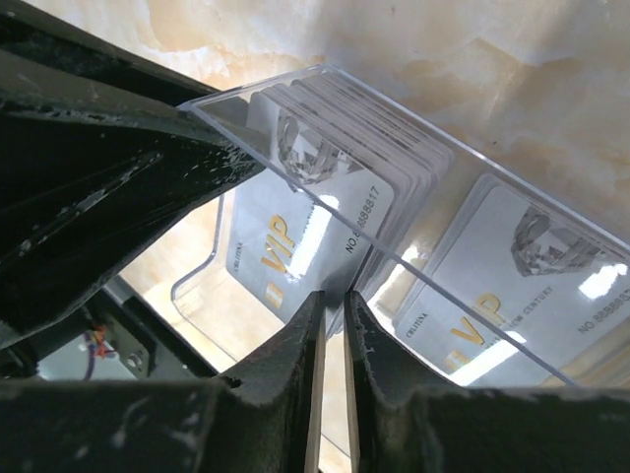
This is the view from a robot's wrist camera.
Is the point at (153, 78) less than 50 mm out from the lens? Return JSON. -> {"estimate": false}
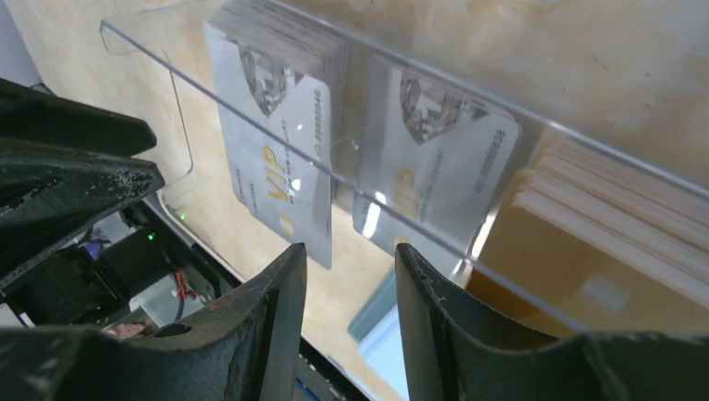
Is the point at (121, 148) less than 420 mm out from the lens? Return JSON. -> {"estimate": true}
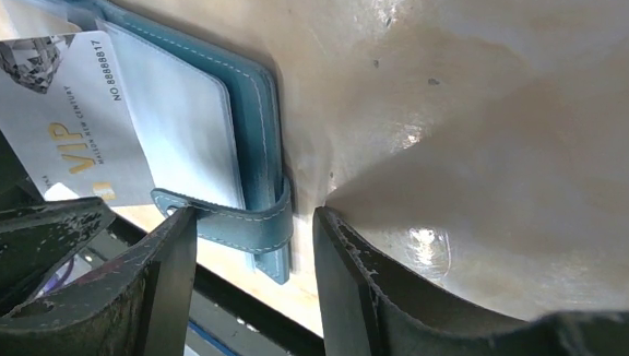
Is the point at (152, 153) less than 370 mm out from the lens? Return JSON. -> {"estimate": true}
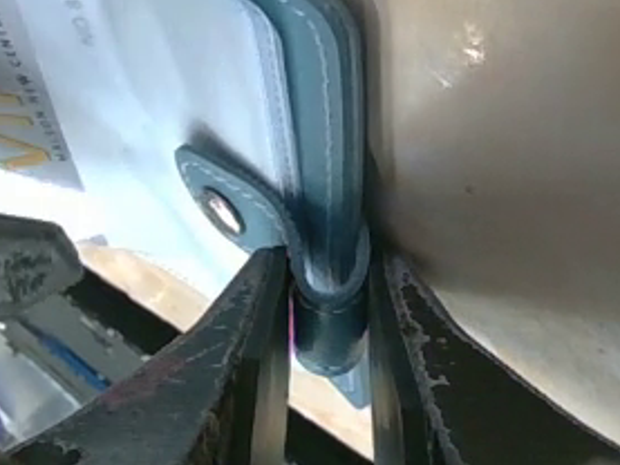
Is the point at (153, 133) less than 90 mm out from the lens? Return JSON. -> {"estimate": false}
